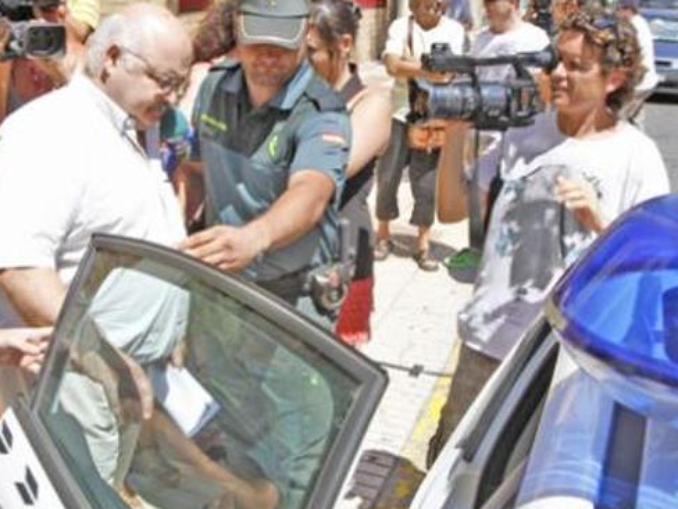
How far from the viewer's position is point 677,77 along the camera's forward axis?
16.1m

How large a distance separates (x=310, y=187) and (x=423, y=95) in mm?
471

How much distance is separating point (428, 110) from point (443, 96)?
79 millimetres

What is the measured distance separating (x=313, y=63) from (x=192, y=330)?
5.79 ft

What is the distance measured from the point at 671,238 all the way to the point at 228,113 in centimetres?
159

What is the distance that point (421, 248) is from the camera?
21.7ft

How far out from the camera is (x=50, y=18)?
377 centimetres

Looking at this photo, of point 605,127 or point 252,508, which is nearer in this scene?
point 252,508

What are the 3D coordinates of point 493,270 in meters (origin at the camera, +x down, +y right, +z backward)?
(0.05, 0.45, -2.81)

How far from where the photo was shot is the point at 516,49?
19.6ft

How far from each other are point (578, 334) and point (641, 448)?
0.20 m

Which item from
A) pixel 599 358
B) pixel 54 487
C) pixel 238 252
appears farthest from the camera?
pixel 238 252

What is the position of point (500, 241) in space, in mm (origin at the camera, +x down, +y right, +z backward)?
(-39, 469, -2791)

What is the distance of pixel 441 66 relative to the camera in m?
2.94

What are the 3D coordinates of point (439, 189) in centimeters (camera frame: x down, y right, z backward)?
(-22, 34, -324)

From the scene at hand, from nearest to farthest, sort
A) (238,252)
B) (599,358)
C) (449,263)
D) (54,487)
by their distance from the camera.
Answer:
1. (599,358)
2. (54,487)
3. (238,252)
4. (449,263)

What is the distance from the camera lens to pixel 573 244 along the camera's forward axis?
8.78 ft

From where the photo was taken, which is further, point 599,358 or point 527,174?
point 527,174

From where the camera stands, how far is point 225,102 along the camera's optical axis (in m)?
2.91

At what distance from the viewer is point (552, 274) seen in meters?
2.72

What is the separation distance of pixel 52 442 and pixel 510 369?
94cm

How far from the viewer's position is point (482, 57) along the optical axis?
9.75 feet
